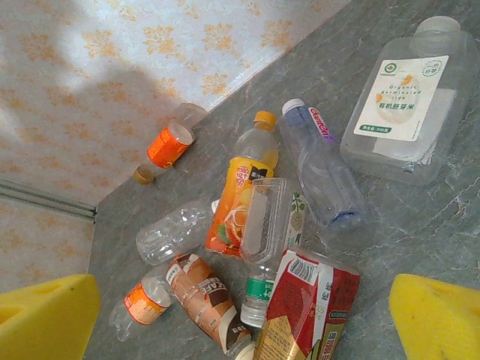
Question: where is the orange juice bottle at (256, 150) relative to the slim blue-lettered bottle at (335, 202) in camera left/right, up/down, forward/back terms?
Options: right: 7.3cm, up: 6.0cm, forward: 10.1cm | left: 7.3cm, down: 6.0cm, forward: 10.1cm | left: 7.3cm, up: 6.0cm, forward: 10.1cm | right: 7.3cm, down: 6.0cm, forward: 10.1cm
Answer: left: 7.3cm, up: 6.0cm, forward: 10.1cm

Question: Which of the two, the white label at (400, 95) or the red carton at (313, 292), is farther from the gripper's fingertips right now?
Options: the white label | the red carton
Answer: the white label

